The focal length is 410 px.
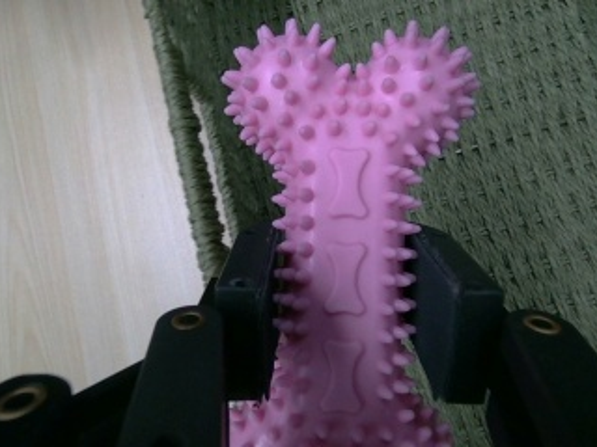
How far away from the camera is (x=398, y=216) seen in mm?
76

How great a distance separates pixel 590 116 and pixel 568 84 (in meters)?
0.02

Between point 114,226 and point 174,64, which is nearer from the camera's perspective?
point 174,64

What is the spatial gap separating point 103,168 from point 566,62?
1.011 ft

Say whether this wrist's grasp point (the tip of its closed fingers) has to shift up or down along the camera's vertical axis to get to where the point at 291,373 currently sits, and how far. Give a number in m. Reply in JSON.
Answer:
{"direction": "down", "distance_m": 0.022}

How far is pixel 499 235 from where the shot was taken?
23.5cm

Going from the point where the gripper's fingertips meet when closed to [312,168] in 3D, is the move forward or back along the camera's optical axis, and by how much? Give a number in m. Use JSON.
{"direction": "back", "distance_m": 0.035}

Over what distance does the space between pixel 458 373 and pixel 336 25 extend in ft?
0.84

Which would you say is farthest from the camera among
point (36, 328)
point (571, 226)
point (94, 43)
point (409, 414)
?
point (94, 43)

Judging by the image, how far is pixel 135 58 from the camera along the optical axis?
29.4 centimetres

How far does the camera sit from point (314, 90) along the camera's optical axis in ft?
0.26

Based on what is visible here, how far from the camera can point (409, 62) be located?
7.6 centimetres

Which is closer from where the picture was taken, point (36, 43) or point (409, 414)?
point (409, 414)

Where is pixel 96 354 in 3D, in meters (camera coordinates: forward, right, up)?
(0.267, -0.134, -0.087)

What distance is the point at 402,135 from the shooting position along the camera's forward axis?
0.250 ft

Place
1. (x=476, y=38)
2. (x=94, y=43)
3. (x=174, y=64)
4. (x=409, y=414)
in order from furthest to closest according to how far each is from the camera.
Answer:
(x=94, y=43) > (x=476, y=38) > (x=174, y=64) > (x=409, y=414)

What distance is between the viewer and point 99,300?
27.2cm

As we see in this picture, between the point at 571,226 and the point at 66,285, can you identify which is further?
the point at 66,285

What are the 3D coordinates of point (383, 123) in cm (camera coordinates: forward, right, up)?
(7.6, 1.6, 1.9)

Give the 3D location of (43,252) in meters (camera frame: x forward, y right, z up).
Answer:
(0.284, -0.179, -0.020)

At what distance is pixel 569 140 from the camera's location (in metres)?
0.24

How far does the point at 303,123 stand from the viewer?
0.257ft

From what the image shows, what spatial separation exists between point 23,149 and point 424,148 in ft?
1.05

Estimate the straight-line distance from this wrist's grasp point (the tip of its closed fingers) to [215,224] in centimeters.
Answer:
5.0

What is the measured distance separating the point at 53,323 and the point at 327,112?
0.907ft

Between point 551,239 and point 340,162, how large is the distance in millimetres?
208

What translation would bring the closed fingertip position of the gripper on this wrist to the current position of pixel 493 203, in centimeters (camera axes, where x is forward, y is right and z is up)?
(12.6, 10.6, 1.8)
